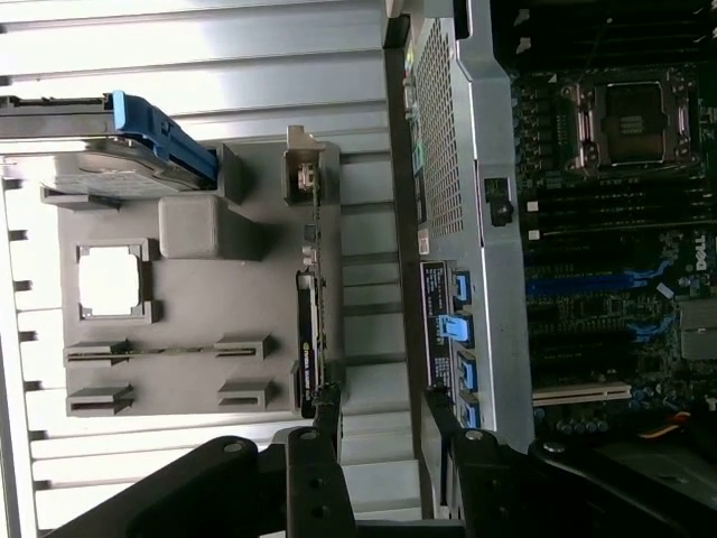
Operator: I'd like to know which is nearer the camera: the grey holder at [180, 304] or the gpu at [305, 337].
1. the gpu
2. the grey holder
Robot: 1
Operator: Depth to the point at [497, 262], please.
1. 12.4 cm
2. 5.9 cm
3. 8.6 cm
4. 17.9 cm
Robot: 4
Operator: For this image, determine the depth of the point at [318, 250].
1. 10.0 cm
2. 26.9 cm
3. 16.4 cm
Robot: 2
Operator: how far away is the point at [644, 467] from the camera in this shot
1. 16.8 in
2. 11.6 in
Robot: 2
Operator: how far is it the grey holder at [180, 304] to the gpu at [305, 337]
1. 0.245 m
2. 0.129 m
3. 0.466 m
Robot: 2
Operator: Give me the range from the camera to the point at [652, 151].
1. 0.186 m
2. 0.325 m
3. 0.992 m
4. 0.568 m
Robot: 2
